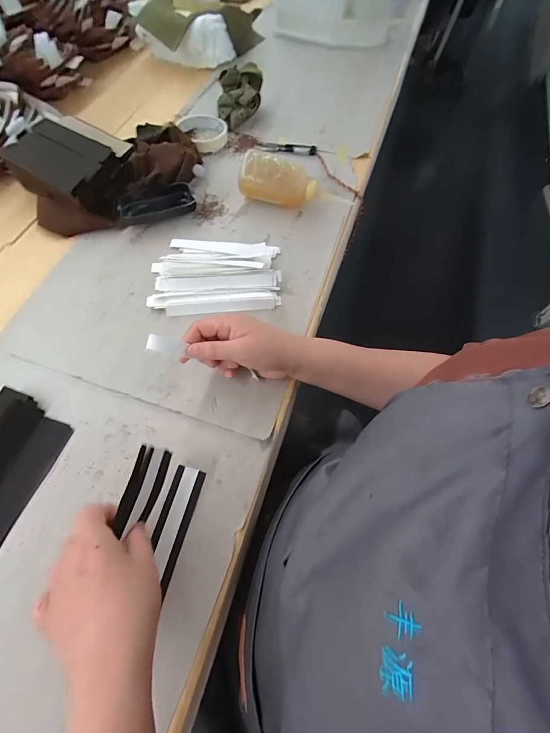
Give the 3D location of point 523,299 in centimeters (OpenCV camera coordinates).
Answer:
(134.7, -36.6, 188.4)

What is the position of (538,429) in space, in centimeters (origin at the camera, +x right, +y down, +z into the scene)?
(15.0, 3.6, 19.7)

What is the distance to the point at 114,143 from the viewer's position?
1.743 ft

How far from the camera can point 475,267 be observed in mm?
1867

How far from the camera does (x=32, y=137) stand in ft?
1.700

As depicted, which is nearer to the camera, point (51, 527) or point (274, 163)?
point (51, 527)

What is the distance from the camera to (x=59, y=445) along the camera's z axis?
38.3 centimetres

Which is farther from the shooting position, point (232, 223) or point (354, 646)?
point (232, 223)

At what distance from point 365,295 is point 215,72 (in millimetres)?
1498

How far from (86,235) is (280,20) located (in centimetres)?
67.2

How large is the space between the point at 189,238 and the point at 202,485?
13.98 inches

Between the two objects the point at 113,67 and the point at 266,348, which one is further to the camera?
the point at 113,67

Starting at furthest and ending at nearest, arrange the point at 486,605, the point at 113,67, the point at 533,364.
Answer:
1. the point at 113,67
2. the point at 533,364
3. the point at 486,605

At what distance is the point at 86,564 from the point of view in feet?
0.828

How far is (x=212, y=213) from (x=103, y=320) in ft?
0.782

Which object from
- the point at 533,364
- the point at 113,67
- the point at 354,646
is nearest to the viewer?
the point at 354,646

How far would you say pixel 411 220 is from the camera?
1.771 metres

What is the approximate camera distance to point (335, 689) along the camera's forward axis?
17.8 centimetres

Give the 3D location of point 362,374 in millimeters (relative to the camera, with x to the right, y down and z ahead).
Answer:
(100, 9, 399)

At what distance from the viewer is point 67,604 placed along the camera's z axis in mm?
247

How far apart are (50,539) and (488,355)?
1.420 ft

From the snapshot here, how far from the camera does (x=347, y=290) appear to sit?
2.064 meters

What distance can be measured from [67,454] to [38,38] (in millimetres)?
691
